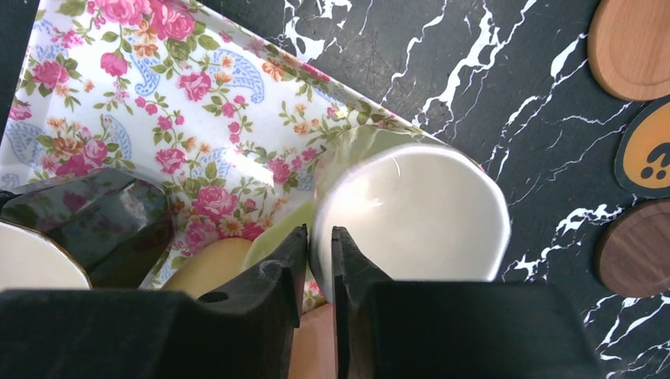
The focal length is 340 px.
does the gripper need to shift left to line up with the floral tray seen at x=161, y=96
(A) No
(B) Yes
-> B
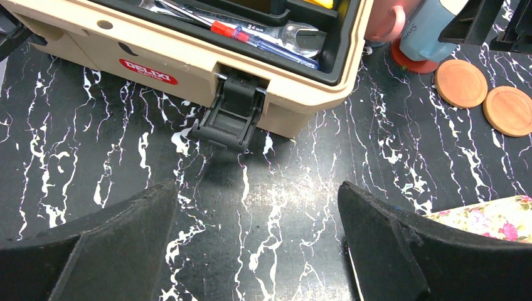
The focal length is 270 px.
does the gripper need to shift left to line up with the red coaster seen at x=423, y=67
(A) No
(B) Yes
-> A
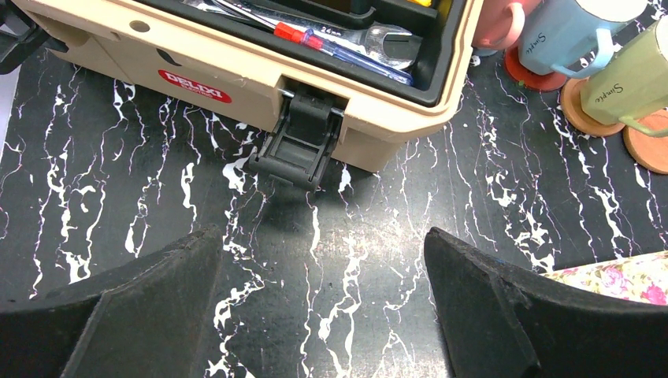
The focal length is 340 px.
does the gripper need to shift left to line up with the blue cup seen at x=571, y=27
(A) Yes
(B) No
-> B
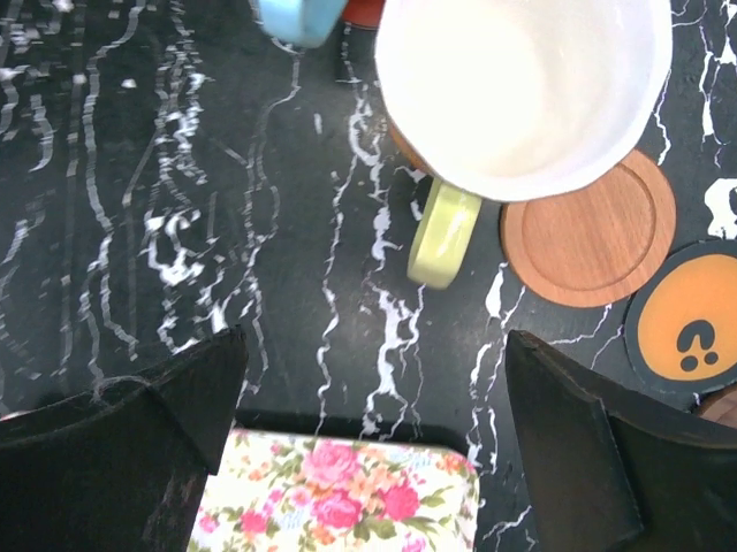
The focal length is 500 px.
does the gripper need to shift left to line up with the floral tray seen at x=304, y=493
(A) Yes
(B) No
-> A
